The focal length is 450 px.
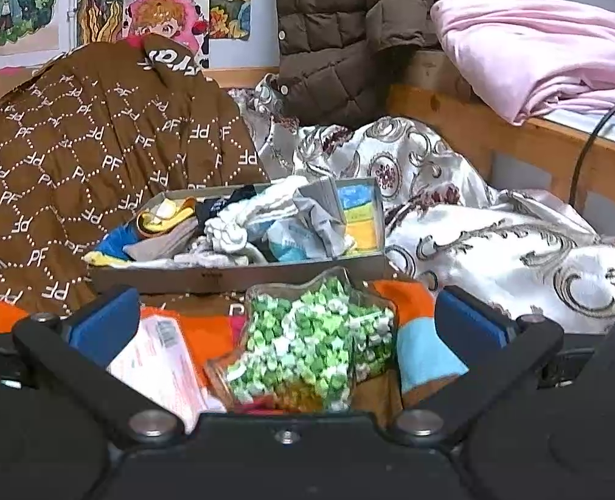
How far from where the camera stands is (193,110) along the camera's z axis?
109.3cm

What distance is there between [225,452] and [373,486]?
19mm

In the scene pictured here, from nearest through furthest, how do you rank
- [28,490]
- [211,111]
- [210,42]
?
1. [28,490]
2. [211,111]
3. [210,42]

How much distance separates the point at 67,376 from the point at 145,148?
102.2 centimetres

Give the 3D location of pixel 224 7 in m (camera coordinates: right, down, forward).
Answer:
(-0.287, -0.823, 1.371)

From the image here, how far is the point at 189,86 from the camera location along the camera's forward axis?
113.8cm

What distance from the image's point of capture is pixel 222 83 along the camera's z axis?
1470 millimetres

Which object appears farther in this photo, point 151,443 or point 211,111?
point 211,111

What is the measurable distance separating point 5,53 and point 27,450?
1.71 meters

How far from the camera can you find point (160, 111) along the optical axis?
1072 millimetres

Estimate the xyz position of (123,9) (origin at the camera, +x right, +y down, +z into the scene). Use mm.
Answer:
(-629, -797, 1280)

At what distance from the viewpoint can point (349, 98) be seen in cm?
126.1

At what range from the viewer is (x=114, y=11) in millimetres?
1273

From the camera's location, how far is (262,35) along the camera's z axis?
4.723 ft

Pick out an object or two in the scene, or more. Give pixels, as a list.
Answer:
- floral cover (536,242)
- shallow grey box (232,274)
- pink blanket (547,52)
- orange-and-white packet (164,363)

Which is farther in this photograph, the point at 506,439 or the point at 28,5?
the point at 28,5

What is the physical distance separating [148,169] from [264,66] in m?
0.72

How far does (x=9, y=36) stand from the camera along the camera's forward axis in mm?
1196
